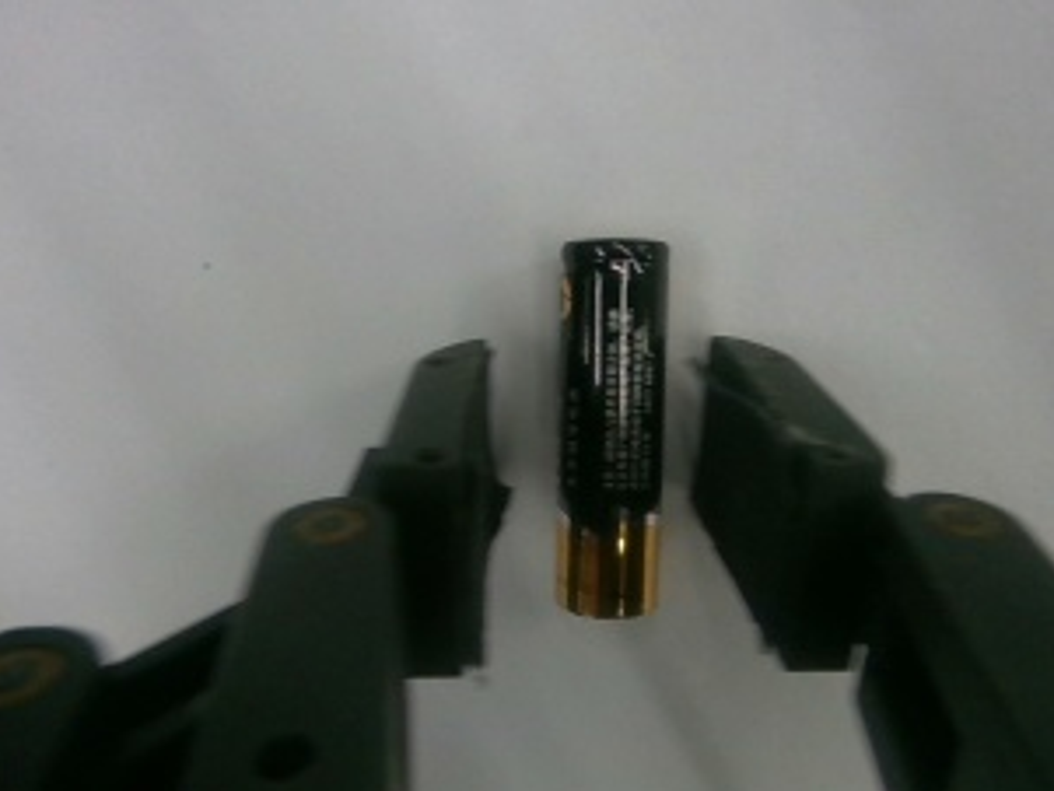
What's the grasp width for the battery at [607, 453] (centimetres)?
Approximately 1.3 cm.
how long is the battery at [607, 453]
(in centimetres)
Approximately 4.8 cm.
Checking: how far is the battery at [607, 453] from the white desk at [152, 211] (centimetres)?
Approximately 7.4 cm.
how far away is the battery at [607, 453] from the camera in this shot
(in centimetres)
Approximately 9.6 cm.
